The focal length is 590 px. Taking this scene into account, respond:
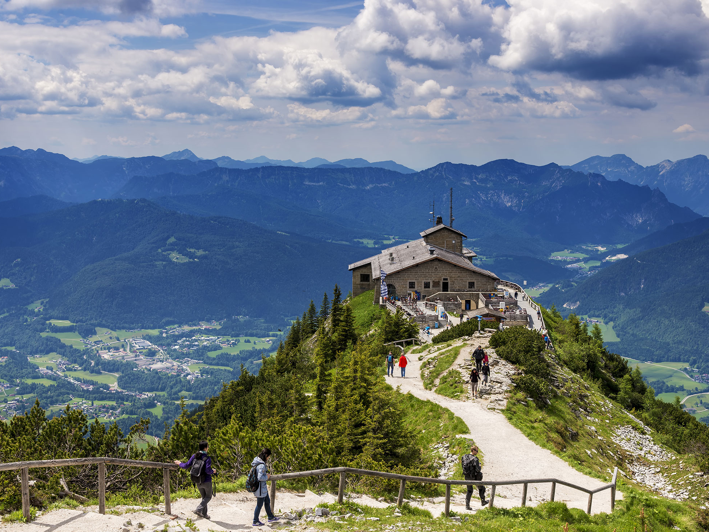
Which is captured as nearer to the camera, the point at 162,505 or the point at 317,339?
the point at 162,505

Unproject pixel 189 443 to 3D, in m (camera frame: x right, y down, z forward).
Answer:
(-5.94, 6.41, 21.01)

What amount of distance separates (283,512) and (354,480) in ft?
12.4

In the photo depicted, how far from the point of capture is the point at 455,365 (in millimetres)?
33604

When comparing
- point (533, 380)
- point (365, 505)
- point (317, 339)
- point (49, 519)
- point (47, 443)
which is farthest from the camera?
point (317, 339)

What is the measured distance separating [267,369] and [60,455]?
36.0 m

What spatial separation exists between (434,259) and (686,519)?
155 feet

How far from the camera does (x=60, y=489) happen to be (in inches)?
639

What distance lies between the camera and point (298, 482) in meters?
17.2

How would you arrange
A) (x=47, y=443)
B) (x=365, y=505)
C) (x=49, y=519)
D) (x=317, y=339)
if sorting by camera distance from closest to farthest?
(x=49, y=519) < (x=365, y=505) < (x=47, y=443) < (x=317, y=339)

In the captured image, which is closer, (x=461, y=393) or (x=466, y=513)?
(x=466, y=513)

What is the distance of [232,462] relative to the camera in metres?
18.8

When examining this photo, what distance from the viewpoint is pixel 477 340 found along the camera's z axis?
37590 mm

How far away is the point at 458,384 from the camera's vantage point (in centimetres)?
3100

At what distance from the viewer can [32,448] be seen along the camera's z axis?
1858 cm

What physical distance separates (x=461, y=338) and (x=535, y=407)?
1146 cm

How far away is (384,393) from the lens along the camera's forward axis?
76.5 feet

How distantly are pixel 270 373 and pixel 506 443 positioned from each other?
28695 millimetres

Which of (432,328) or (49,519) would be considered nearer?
(49,519)

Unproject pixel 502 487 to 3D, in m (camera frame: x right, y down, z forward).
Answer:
(5.02, 7.55, 20.00)

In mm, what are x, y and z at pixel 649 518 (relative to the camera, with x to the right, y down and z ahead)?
(8570, 7341, 17239)

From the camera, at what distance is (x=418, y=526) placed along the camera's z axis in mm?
14449

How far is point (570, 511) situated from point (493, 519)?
283cm
